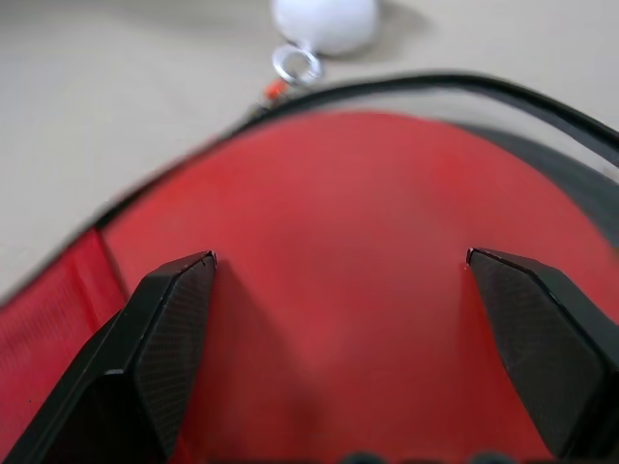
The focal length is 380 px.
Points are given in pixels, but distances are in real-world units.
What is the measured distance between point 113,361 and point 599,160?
182 millimetres

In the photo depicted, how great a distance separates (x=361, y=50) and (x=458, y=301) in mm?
150

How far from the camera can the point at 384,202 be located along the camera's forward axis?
0.11 m

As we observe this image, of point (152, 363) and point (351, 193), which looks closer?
point (152, 363)

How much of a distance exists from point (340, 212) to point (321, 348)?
0.04 meters

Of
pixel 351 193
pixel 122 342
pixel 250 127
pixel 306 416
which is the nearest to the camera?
pixel 122 342

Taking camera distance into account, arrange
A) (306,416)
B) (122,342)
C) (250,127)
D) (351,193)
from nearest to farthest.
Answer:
(122,342), (306,416), (351,193), (250,127)

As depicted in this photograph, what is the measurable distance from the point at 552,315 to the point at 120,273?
100 millimetres

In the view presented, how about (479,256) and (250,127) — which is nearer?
(479,256)

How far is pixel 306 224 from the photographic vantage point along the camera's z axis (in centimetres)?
10.7

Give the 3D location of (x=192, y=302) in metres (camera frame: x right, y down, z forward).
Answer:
(-0.024, 0.015, 0.082)

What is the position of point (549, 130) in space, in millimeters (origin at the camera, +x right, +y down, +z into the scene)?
(105, -42, 161)

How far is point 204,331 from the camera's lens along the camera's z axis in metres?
0.09

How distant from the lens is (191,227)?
10.9cm

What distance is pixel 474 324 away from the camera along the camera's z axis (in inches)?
3.78

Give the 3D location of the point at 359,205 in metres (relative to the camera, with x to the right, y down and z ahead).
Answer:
(0.016, -0.007, 0.110)

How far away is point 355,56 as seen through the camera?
0.640ft

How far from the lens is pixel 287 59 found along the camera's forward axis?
0.19m

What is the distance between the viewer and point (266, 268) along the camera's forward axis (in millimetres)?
101

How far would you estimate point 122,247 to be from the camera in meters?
0.11

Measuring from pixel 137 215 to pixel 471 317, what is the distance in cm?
9.6

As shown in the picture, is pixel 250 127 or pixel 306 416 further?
pixel 250 127

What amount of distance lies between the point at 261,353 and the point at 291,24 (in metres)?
0.16
